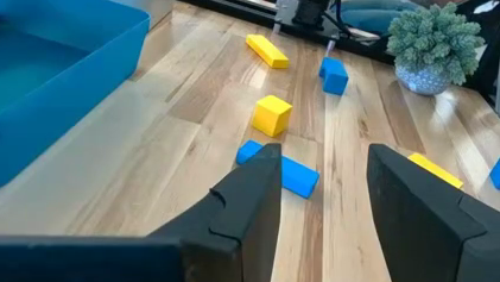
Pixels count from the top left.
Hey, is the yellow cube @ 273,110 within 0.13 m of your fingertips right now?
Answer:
no
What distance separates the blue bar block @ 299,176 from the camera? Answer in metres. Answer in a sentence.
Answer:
Its depth is about 0.345 m.
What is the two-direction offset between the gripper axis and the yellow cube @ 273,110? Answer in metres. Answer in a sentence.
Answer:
You'd move 0.035 m to the left and 0.098 m down.
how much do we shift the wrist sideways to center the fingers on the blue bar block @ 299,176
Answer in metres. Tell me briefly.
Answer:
Best guess: 0.007 m to the left.
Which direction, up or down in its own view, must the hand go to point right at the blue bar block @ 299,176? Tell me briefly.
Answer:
Needs to go down.
